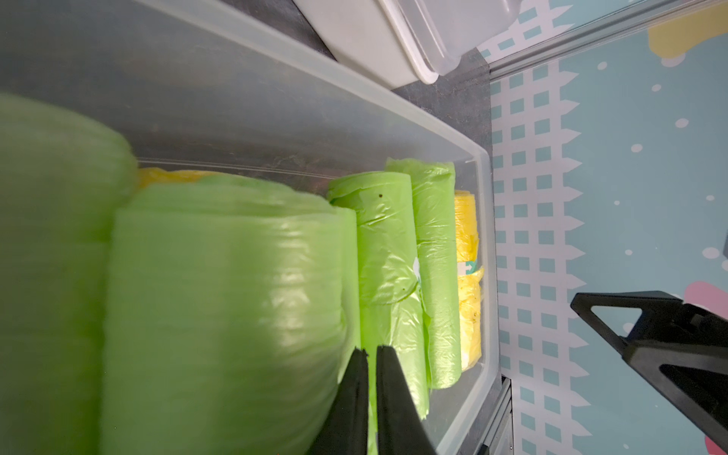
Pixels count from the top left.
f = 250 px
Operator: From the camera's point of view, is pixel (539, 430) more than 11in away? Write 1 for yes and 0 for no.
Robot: 1
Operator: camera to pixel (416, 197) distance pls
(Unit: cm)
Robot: Maybe 17.0cm.
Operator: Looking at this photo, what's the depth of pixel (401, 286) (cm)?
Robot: 12.7cm.
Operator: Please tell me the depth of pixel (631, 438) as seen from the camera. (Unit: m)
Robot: The camera is 0.497m from pixel (631, 438).
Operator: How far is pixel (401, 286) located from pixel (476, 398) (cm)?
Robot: Just about 14.7cm.
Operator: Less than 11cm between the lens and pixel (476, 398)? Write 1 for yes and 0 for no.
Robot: 0
